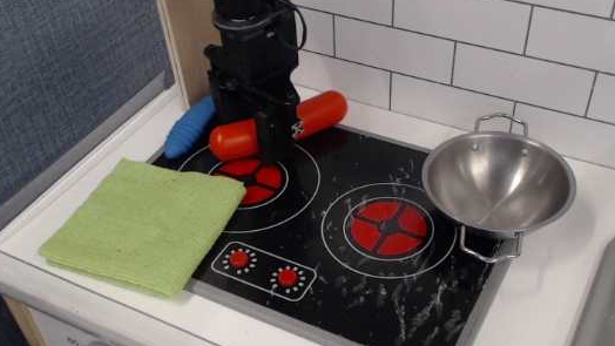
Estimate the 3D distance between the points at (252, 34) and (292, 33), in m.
0.036
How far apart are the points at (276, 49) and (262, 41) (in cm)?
1.5
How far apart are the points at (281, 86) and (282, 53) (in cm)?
2.7
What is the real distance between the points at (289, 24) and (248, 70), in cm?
4.4
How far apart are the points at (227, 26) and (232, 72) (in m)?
0.045
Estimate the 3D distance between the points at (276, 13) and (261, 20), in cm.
1.9
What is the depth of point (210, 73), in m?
0.544
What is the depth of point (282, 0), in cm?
48.9
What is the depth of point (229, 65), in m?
0.503
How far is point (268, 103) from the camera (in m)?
0.509
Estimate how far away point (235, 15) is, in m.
0.467
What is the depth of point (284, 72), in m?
0.504
